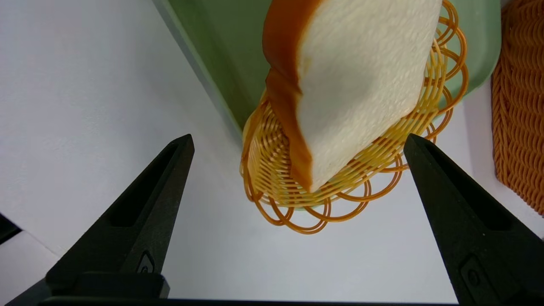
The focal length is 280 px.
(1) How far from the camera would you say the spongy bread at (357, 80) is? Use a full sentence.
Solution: The spongy bread at (357, 80) appears at a camera distance of 13.7 centimeters.
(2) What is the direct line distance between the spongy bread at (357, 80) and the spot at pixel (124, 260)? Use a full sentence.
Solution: The actual distance between the spongy bread at (357, 80) and the spot at pixel (124, 260) is close to 12.3 centimeters.
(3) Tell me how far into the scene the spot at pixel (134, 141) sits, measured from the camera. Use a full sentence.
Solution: Relative to the camera, the spot at pixel (134, 141) sits at a depth of 17.3 centimeters.
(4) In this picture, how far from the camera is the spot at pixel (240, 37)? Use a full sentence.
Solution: In camera coordinates, the spot at pixel (240, 37) has a depth of 17.8 centimeters.
